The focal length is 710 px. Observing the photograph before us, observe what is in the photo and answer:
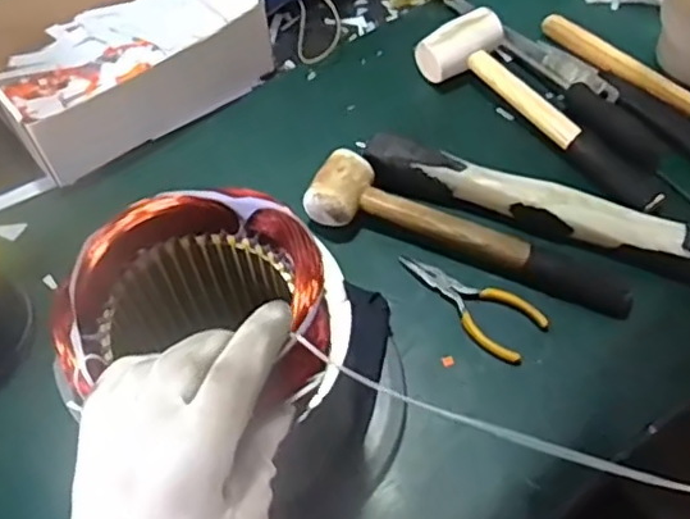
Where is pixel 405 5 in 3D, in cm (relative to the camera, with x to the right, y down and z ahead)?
(6.5, -27.1, 76.8)

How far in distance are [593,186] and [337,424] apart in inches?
12.24

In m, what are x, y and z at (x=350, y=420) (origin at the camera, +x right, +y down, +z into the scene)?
(0.004, 0.110, 0.487)

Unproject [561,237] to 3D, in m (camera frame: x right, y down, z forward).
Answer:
(0.174, -0.017, 0.571)

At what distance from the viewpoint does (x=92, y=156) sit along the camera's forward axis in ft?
2.163

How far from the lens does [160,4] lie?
762mm

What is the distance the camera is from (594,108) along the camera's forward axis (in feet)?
2.114

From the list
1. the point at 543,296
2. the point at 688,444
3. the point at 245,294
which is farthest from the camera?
the point at 688,444

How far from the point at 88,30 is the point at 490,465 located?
0.562 meters

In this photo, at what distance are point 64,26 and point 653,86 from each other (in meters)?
0.569

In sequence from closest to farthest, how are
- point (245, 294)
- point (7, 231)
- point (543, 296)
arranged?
1. point (245, 294)
2. point (543, 296)
3. point (7, 231)

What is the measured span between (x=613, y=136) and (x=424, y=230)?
0.204m

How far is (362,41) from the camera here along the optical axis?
74.6cm

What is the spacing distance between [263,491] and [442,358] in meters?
0.238

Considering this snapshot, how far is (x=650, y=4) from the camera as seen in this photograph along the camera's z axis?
2.414 ft

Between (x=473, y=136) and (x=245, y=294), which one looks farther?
(x=473, y=136)

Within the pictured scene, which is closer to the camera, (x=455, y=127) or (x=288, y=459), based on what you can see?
(x=288, y=459)

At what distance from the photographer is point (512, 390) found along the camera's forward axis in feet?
1.689

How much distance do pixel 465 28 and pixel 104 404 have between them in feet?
1.643

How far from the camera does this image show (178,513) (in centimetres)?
27.9

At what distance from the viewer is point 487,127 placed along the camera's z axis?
675mm

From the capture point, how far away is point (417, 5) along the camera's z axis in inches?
30.22
